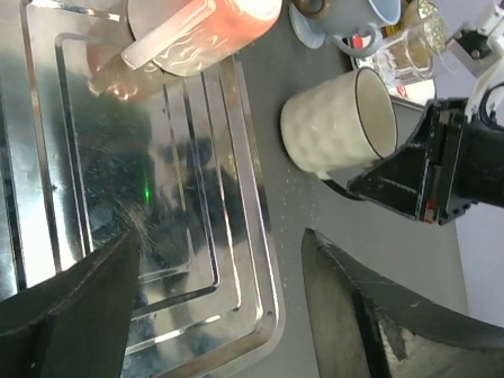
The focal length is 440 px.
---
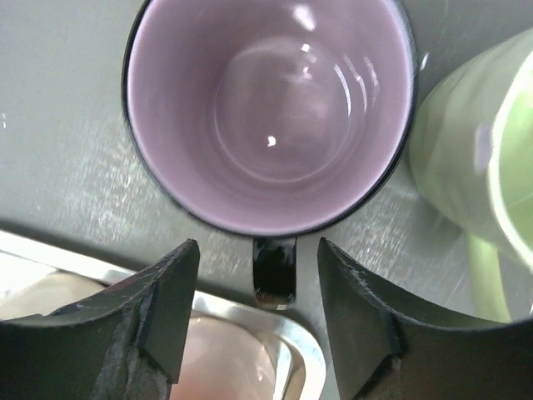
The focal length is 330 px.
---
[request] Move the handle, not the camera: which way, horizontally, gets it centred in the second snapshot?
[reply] Left.
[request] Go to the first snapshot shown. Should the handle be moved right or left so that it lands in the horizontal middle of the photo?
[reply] Right.
